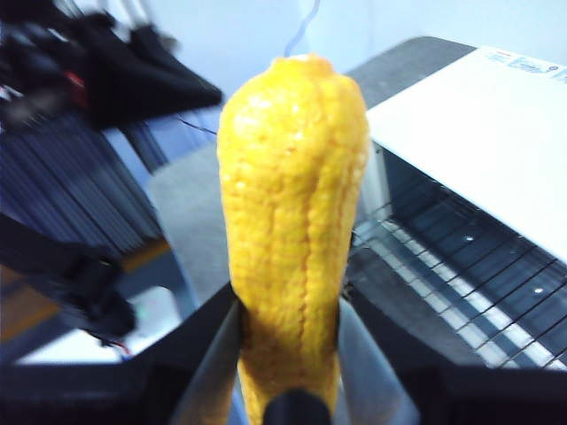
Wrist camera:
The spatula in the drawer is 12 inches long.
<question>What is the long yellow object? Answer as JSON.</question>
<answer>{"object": "corn cob"}</answer>
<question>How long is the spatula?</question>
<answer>The spatula is 12 inches long.</answer>
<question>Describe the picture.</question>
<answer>A gripper holds a yellow corn cob up close to the camera, with a wire rack, a white panel and a dark robot arm behind it.</answer>
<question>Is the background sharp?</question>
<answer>No, parts of the background are blurry, especially the dark arm on the left.</answer>
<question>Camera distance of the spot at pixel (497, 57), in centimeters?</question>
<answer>47.5 cm</answer>
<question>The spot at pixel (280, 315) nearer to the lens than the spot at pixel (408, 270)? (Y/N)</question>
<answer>Y</answer>
